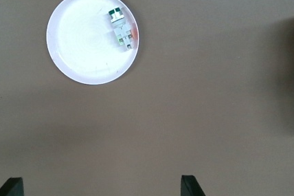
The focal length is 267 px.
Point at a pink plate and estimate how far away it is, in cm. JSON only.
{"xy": [78, 44], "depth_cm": 54.9}
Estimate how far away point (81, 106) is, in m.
0.58
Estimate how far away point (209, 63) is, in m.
0.55
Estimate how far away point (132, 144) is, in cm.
59.4
